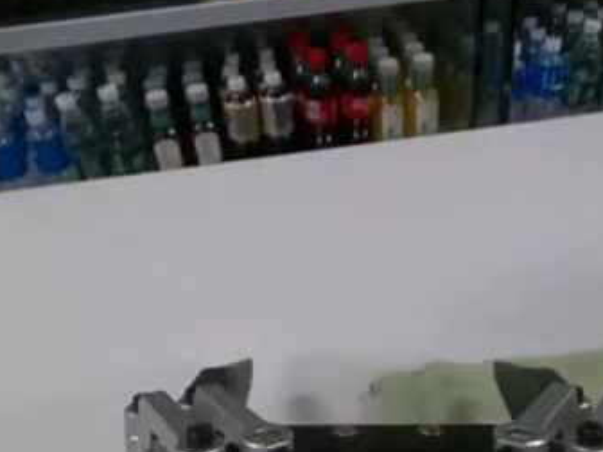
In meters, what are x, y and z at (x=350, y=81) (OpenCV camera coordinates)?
(0.094, -0.268, 1.098)

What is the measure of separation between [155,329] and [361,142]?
939 millimetres

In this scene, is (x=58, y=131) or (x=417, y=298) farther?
(x=58, y=131)

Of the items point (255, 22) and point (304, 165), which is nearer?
point (304, 165)

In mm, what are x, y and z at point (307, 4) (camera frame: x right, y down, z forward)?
(12, -371, 994)

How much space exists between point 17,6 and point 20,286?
820 millimetres

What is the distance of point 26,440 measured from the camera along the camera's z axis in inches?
9.40

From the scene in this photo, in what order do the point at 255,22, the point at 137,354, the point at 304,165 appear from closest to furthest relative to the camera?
the point at 137,354 < the point at 304,165 < the point at 255,22

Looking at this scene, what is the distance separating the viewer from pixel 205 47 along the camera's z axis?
1241mm

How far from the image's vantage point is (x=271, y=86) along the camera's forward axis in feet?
3.559

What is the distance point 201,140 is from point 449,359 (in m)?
0.931

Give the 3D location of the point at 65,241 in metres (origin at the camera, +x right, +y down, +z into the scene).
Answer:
(-0.133, 0.009, 0.345)

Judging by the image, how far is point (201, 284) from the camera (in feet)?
0.995

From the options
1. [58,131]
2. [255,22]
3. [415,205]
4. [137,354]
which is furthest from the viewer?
[255,22]

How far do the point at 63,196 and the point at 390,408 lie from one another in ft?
0.846

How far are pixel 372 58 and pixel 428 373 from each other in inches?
39.10

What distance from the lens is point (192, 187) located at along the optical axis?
378 millimetres

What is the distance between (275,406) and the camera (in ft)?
0.784

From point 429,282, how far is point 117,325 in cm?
15.1

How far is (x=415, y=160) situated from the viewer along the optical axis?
37.7 cm

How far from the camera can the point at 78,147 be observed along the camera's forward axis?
3.575 feet

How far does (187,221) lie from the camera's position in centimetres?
34.9

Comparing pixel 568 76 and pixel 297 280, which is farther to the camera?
pixel 568 76
